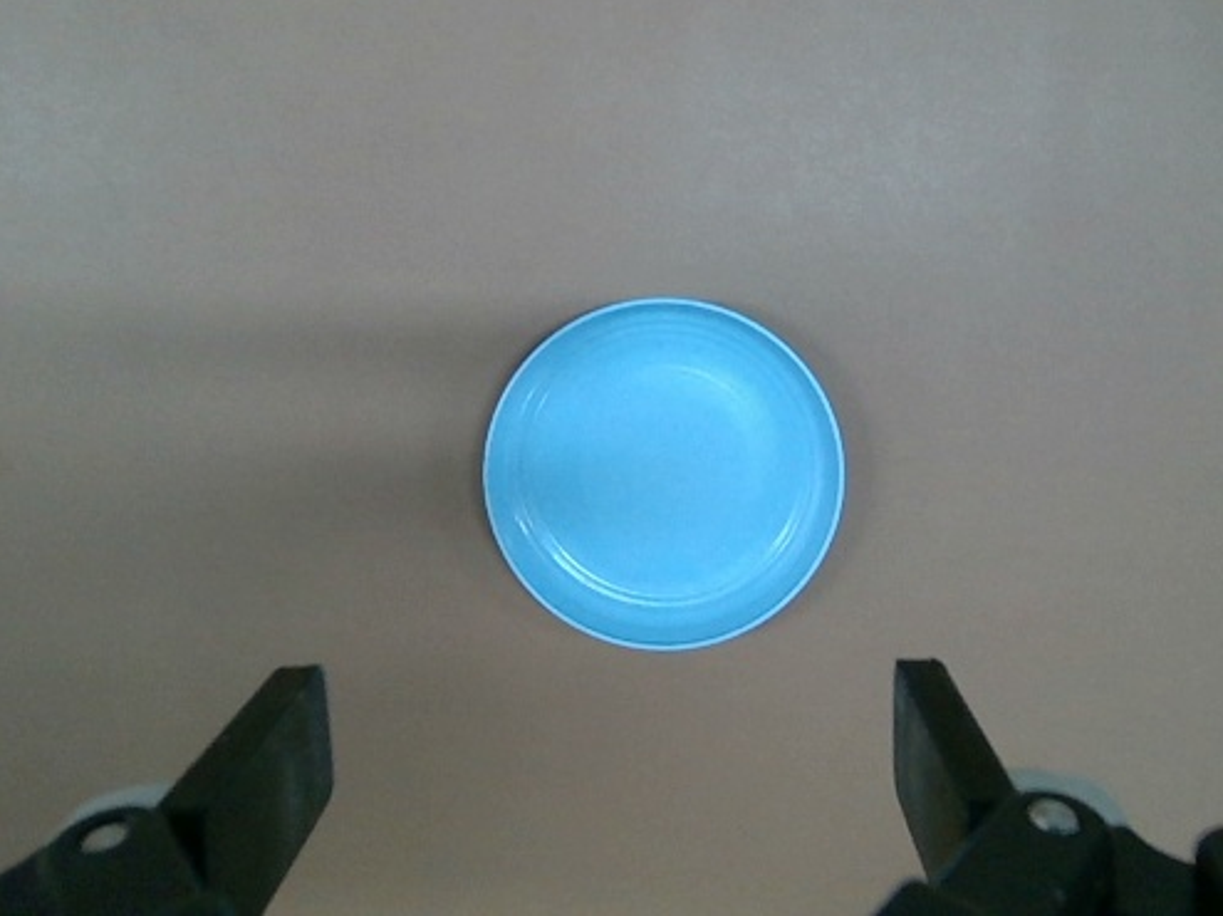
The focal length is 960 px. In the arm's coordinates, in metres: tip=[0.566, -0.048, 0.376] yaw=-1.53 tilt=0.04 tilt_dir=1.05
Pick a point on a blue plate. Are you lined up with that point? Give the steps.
Blue plate: pixel (662, 456)
Spot straight below the gripper: (674, 369)
Error right in the picture ≈ -0.008 m
Error up in the picture ≈ -0.050 m
Picture right, in the arm's axes = (cos(yaw), sin(yaw)) = (cos(-1.53), sin(-1.53)) = (0.041, -0.999)
Picture up, in the arm's axes = (-sin(yaw), cos(yaw)) = (0.999, 0.041)
Move = error right × picture right + error up × picture up = -0.008 × (0.041, -0.999) + (-0.050) × (0.999, 0.041) = (-0.050, 0.006) m
New position = tip + move = (0.566, -0.048) + (-0.050, 0.006) = (0.516, -0.042) m
Length of the move = √((-0.050)² + 0.006²) = 0.050 m
Lined up (within 0.02 m)? 0.050 ≥ 0.02, so no
